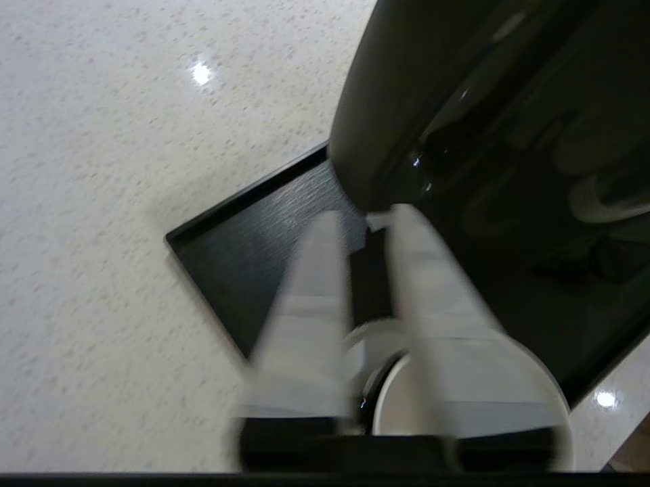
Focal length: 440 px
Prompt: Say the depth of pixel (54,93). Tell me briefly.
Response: Approximately 12.6 inches.

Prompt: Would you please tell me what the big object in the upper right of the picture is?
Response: It is a large, dark, glossy object with a curved side, possibly an appliance or a container.

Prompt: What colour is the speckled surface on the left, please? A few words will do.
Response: Off-white with small flecks

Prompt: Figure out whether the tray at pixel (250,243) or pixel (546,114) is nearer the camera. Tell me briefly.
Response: Should be pixel (546,114).

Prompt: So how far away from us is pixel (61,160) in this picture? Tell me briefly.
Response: Close to 11.9 inches.

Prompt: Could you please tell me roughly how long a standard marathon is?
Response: A standard marathon is about 42.2 kilometres, or 26.2 miles, long.

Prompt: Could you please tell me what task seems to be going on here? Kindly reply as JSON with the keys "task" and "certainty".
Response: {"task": "reaching a gripper toward a round, pale, cup-like object at the bottom of the view", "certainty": "low"}

